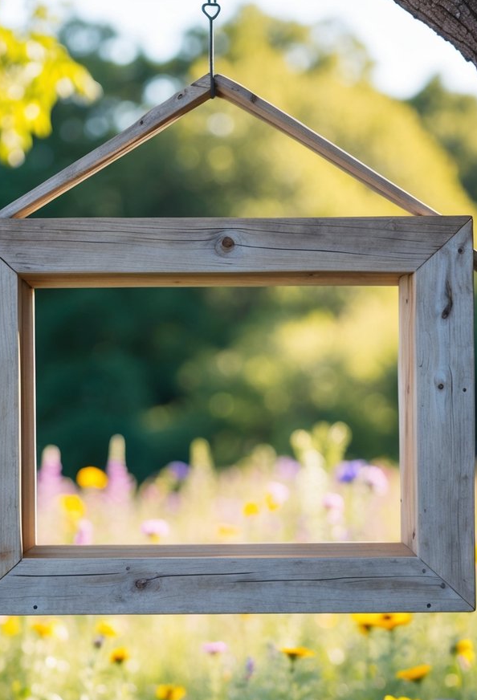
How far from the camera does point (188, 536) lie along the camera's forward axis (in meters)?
4.14

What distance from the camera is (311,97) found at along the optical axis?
1552 cm

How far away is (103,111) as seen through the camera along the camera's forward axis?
15765mm

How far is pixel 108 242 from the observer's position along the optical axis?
159 centimetres

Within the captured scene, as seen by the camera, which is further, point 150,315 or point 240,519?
point 150,315

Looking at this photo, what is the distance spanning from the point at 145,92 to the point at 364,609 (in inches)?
612

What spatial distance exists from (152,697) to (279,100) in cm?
1299

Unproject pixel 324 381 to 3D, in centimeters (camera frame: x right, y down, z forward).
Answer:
(116, 43, 1203)

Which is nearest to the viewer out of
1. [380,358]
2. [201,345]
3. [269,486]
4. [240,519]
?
[269,486]

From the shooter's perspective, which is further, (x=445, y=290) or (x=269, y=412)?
(x=269, y=412)

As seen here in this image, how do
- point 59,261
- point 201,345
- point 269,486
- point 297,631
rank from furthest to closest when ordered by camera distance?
1. point 201,345
2. point 269,486
3. point 297,631
4. point 59,261

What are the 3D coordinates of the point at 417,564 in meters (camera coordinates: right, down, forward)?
(0.32, 0.39, 1.61)

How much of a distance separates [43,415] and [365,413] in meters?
4.86

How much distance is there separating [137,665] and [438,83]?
1985 centimetres

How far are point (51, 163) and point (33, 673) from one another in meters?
13.4

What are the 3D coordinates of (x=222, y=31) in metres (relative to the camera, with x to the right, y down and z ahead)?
(-0.32, -6.07, 17.11)

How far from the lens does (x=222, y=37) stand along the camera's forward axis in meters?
16.9

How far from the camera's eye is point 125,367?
13.8 meters

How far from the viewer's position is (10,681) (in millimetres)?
2756

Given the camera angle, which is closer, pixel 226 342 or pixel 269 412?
pixel 269 412

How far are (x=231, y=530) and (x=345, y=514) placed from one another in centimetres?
80

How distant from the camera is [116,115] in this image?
52.2 feet

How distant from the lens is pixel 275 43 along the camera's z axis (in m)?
18.7
